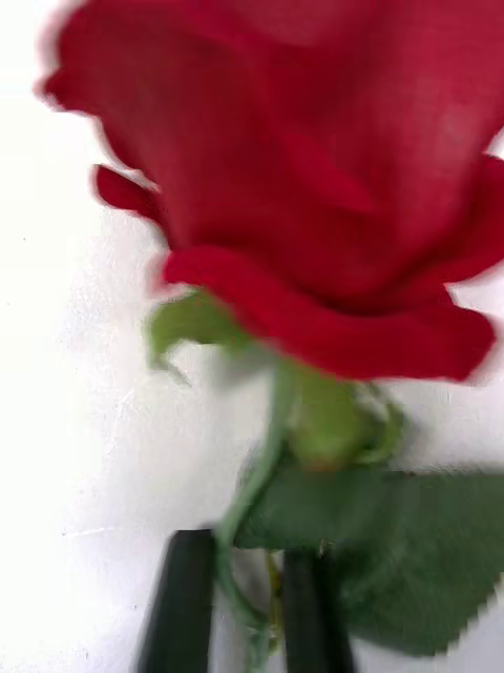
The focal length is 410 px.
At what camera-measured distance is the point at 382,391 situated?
10.6 centimetres

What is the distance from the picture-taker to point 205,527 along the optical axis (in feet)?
0.351

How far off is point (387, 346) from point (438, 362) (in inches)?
0.48

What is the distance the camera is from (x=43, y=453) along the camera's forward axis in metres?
0.108

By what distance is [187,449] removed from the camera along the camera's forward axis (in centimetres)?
10.8

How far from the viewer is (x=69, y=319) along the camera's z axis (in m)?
0.111

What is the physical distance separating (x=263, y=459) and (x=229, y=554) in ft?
0.082

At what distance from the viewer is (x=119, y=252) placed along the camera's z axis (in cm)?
11.2

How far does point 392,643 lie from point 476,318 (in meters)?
0.079

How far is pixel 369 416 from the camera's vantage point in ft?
0.332

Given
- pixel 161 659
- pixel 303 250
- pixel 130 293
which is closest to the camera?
pixel 161 659

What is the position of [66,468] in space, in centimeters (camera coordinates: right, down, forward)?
(-4.8, 3.5, 10.8)

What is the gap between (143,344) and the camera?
11.0 cm

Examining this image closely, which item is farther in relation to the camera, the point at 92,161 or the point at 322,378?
the point at 92,161

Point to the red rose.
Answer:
(306, 180)

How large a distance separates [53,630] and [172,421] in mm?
62

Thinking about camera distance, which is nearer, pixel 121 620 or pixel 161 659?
pixel 161 659

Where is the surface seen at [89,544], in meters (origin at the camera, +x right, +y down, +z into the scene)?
(-0.042, 0.054, 0.107)
